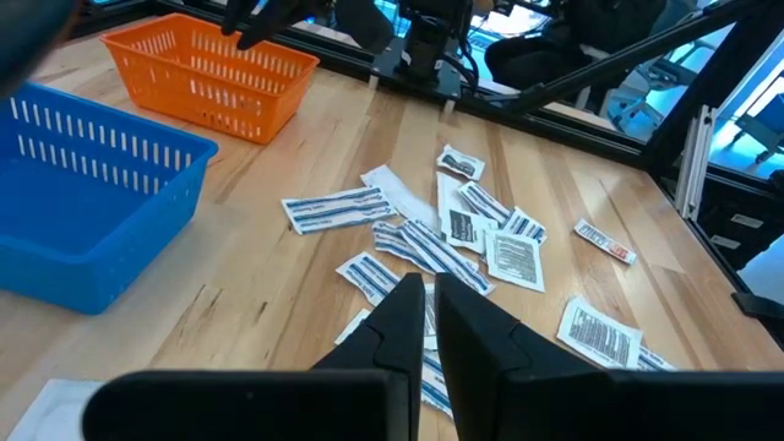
In camera coordinates, the orange tray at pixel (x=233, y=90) has a depth of 32.7 cm.
The lateral offset of the blue-striped packet at pixel (x=352, y=207) from the gripper fingertips is 4.6 cm to the left.
Horizontally, the orange tray is offset from the gripper to the left.
By my estimate, the blue-striped packet at pixel (x=352, y=207) is 32.7 cm from the camera.
The gripper's vertical error to the orange tray, expressed in its own frame, is 4.8 cm up.
